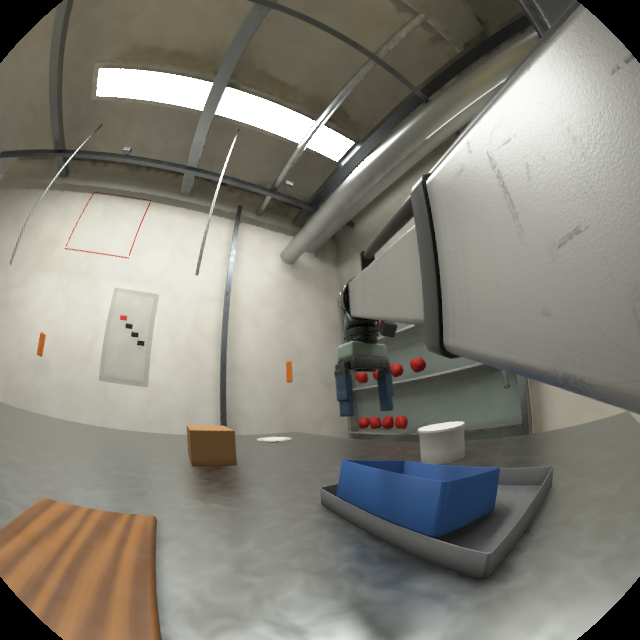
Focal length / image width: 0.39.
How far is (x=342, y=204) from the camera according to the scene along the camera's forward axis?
236.0 cm

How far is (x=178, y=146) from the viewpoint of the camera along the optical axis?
235.1 centimetres

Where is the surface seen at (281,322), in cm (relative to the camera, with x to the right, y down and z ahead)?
(-47.9, 3.1, 304.9)

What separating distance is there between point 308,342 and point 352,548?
114.02 inches

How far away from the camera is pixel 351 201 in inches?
91.34

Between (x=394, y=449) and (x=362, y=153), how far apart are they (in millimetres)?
3001

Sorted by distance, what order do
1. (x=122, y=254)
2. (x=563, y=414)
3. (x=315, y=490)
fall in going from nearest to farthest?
(x=315, y=490) < (x=563, y=414) < (x=122, y=254)

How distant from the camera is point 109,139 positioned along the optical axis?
1815mm

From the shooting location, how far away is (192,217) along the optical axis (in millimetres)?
2768

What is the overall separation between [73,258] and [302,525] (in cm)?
326.6

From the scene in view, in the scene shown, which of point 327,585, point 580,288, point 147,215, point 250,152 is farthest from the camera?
point 250,152

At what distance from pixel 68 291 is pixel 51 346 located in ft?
2.031

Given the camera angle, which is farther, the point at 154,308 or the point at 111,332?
the point at 154,308

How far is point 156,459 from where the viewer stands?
0.801 meters

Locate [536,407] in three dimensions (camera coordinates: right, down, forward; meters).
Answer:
(1.693, 0.684, 1.321)

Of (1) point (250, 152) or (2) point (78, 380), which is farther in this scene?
(1) point (250, 152)

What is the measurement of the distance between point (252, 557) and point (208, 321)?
8.416 ft

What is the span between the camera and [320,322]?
3384 mm

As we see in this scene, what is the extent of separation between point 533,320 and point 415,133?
2.257 m

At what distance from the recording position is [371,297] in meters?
0.247

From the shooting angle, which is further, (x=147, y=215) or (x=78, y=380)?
(x=147, y=215)

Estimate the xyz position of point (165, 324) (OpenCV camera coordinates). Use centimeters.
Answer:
(-162.3, 4.7, 225.0)

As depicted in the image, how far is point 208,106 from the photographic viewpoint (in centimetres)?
167.4
